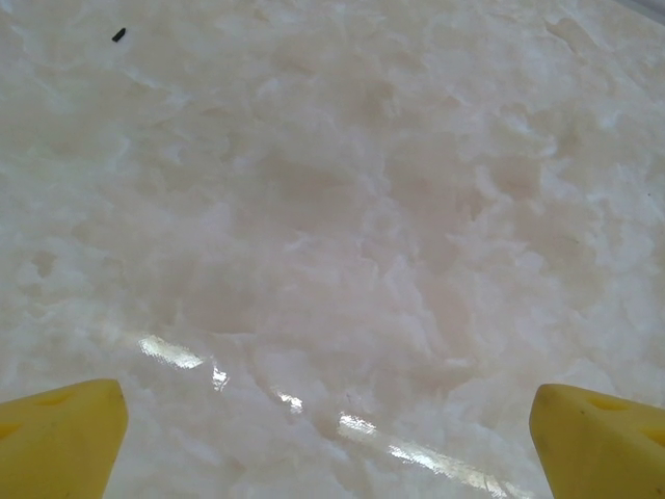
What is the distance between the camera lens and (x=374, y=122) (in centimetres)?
27.2

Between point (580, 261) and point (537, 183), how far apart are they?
0.198 feet

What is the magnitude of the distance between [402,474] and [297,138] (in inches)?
8.11

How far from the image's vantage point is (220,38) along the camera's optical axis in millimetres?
267

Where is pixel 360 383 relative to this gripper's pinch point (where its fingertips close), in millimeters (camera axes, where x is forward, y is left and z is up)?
(136, -18, -39)

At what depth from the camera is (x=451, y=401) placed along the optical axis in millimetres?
236

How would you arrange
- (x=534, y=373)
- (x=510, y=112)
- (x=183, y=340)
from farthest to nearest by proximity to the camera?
(x=510, y=112), (x=534, y=373), (x=183, y=340)

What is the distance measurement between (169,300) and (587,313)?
0.261 meters

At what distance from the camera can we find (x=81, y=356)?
0.684ft

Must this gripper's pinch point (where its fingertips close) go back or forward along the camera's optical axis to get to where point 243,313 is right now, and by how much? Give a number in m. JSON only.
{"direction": "forward", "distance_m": 0.134}

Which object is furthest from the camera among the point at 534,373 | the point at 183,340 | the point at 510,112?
the point at 510,112

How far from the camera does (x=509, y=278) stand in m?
0.261

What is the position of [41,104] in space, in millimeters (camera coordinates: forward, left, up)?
(235, 166, 86)

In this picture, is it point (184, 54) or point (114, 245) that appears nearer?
point (114, 245)

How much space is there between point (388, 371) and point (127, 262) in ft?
0.518

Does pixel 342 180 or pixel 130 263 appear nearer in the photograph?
pixel 130 263

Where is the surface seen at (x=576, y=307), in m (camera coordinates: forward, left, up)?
(0.265, -0.164, -0.035)

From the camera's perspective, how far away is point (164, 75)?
0.254 meters

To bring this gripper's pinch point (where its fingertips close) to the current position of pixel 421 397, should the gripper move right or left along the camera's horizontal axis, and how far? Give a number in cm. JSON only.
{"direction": "right", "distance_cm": 5.4}

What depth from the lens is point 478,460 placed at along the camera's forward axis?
23.1 centimetres

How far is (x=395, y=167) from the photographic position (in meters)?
0.267

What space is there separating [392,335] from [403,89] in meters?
0.168

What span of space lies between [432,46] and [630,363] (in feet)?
0.838

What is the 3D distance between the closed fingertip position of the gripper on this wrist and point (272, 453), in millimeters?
142

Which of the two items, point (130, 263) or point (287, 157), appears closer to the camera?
point (130, 263)

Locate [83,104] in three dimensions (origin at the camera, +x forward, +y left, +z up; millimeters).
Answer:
(240, 144, 88)

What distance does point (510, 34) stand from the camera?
0.315 metres
